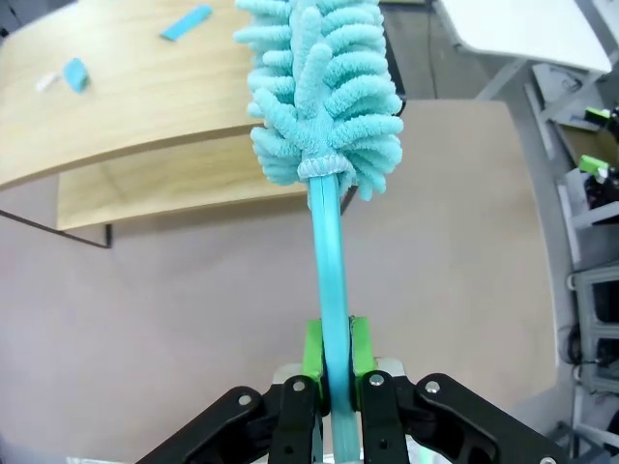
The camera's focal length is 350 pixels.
Depth reading at the teal fluffy duster @ <319, 87>? Use a full sentence.
Relative to the camera, the teal fluffy duster @ <319, 87> sits at a depth of 10.6 centimeters.
Depth of the surface at <266, 284> from the viewer? Use a full sentence.
The distance from the camera to the surface at <266, 284> is 54.8 centimeters.
Work out how far the surface at <339, 68> is from the camera's viewpoint. Use a full sentence.
The estimated depth of the surface at <339, 68> from the camera is 10.6 centimeters.
Which of the surface at <270, 43> or the surface at <595, 172> is the shorter distance from the camera? Use a full sentence.
Of the surface at <270, 43> and the surface at <595, 172>, the lower depth value goes to the surface at <270, 43>.
The surface at <542, 42> — depth? Use a full sentence.
Relative to the camera, the surface at <542, 42> sits at a depth of 68.7 centimeters.
Looking at this photo, what's the depth of the surface at <355, 376>? Use a full sentence.
The camera sees the surface at <355, 376> at a depth of 11.9 centimeters.
Can you tell how far the surface at <129, 154> is from the camera? Use a full sentence.
The distance between the camera and the surface at <129, 154> comes out to 23.0 centimeters.
